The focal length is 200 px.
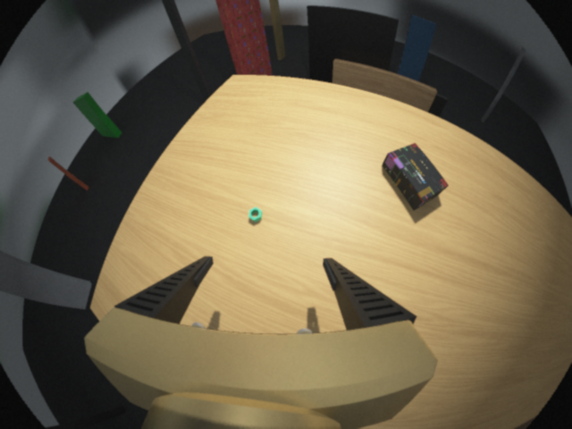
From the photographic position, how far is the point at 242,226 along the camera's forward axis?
20.7 centimetres

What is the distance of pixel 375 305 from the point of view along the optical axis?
7.4cm

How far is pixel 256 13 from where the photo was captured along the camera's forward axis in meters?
1.18

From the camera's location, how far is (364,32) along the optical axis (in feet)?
3.25

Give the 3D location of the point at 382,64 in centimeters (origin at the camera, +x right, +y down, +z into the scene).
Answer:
(79.4, -122.5, 118.0)

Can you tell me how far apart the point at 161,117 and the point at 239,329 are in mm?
2587

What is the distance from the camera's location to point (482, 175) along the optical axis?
201 millimetres

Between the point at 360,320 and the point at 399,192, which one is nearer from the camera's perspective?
the point at 360,320

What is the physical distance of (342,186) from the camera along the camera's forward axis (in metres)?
0.21

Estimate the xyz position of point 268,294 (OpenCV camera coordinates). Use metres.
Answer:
(-0.016, 0.075, 0.177)

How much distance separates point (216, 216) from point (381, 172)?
0.20 metres

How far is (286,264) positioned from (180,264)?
4.66 inches

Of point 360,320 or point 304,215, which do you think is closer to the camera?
point 360,320

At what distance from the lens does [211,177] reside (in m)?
0.24

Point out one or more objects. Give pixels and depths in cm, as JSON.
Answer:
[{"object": "nut", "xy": [254, 211], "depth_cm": 20.9}, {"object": "box", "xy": [414, 175], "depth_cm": 18.3}]

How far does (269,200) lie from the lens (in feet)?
0.71

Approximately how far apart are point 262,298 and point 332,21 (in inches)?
71.00

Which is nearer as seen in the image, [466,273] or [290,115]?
[466,273]
